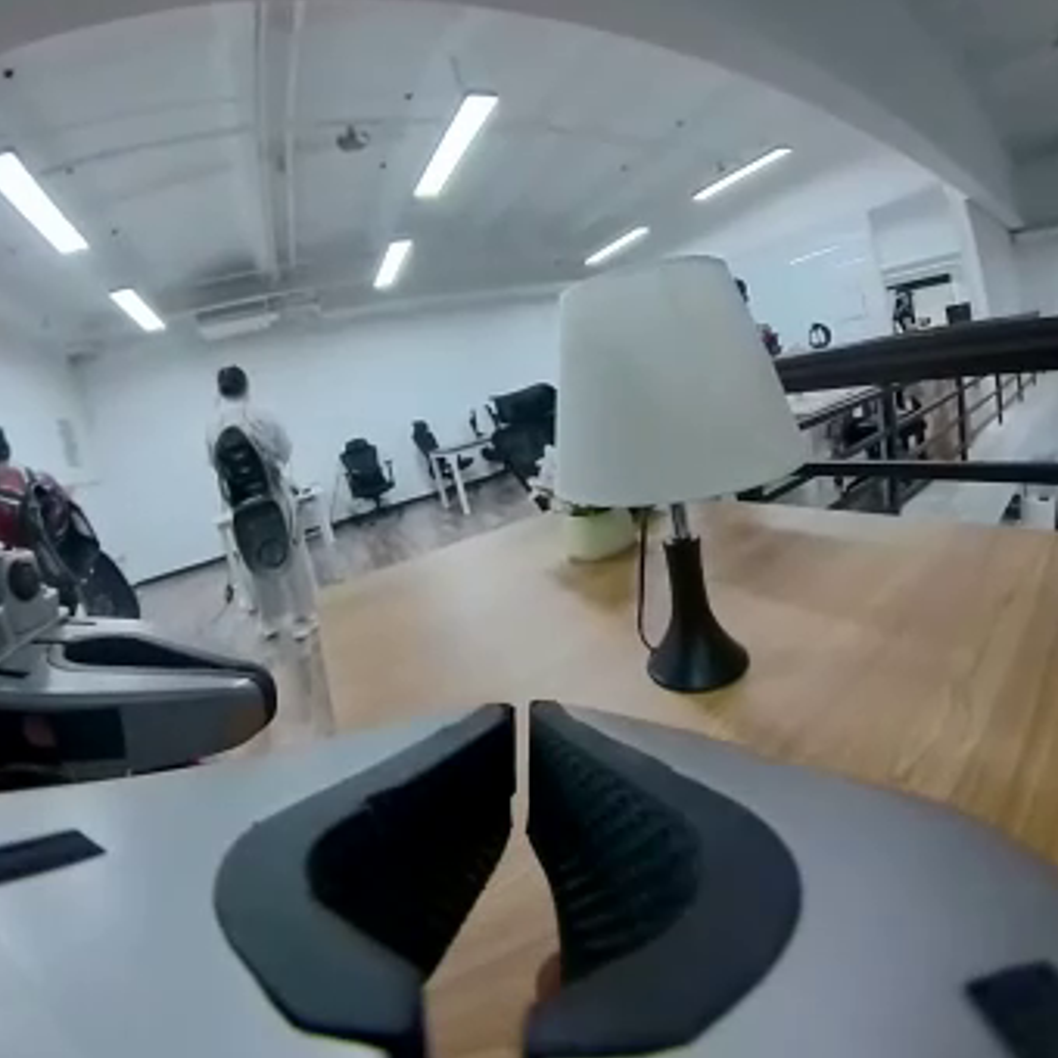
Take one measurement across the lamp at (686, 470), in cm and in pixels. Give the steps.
Actual span ≈ 15.9 cm
Endpoints: (594, 506), (795, 428)
Apparent span = √((795 - 594)² + (506 - 428)²) = 216 px
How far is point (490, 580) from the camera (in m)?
0.828
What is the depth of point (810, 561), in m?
0.595
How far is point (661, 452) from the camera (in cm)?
31.1
